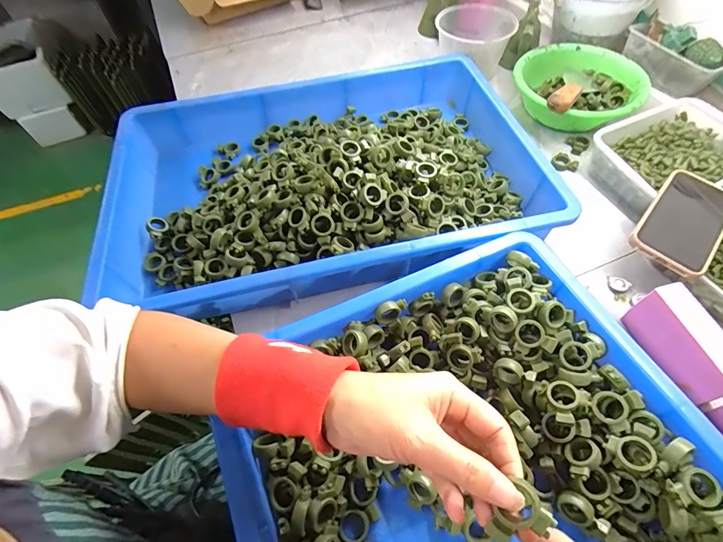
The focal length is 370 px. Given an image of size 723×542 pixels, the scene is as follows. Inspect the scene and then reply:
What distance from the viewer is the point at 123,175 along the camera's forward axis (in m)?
0.467

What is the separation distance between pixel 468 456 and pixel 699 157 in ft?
1.855

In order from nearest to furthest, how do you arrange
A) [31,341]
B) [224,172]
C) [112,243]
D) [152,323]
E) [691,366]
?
[31,341] → [152,323] → [691,366] → [112,243] → [224,172]

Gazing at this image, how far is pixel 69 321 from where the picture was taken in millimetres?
284

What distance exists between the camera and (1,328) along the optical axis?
0.798 feet

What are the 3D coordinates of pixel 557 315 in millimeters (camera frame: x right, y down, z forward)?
(200, 45, 373)

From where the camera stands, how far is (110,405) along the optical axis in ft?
0.936

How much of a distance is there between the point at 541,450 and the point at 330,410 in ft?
0.713

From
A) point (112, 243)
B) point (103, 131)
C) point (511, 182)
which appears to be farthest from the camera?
point (103, 131)

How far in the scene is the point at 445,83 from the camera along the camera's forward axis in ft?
2.077

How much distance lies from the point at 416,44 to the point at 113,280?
731mm

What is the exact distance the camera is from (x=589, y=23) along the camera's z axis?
66.8 cm

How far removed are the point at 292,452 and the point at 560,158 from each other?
0.562 m

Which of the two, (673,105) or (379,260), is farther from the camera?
(673,105)

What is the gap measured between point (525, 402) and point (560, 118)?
444 mm

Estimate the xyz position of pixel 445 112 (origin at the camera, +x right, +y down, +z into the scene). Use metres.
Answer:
(0.156, -0.294, 0.677)

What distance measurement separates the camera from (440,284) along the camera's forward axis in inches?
15.54

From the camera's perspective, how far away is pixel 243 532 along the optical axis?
270mm

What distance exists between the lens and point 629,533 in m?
0.304

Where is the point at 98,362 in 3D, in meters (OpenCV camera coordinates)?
(-0.197, 0.069, 0.274)

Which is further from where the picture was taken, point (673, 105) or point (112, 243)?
point (673, 105)

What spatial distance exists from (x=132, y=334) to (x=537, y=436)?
36.2cm

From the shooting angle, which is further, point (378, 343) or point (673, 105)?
point (673, 105)
